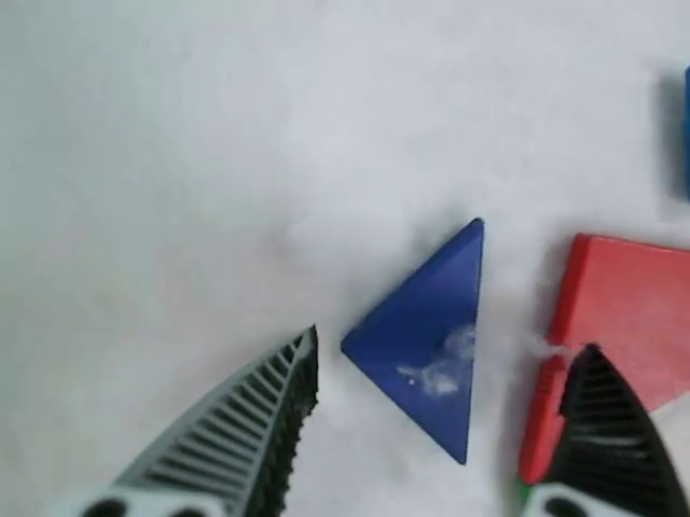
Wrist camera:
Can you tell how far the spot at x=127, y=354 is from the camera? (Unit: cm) 13.2 centimeters
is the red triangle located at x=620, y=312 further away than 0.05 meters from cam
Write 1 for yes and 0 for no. 1
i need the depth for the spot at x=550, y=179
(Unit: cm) 12.0 centimeters
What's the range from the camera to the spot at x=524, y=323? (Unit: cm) 12.7 centimeters
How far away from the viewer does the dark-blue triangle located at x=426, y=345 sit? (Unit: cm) 12.4 centimeters
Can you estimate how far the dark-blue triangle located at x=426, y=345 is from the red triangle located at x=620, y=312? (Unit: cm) 4.7 centimeters
